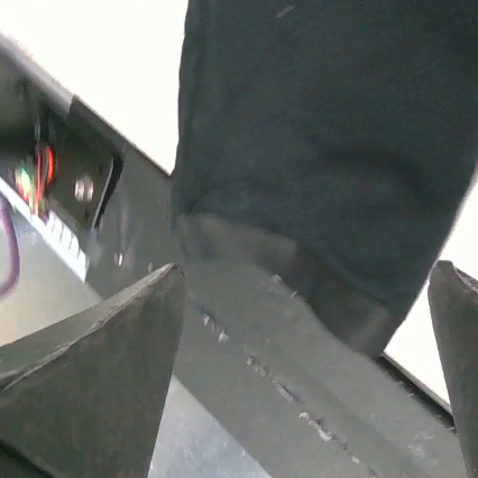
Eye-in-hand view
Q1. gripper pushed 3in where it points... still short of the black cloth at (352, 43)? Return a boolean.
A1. true

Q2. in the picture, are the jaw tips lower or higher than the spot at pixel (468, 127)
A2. lower

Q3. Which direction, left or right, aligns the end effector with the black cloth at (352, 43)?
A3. right

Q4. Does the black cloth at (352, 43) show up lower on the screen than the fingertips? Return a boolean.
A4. false

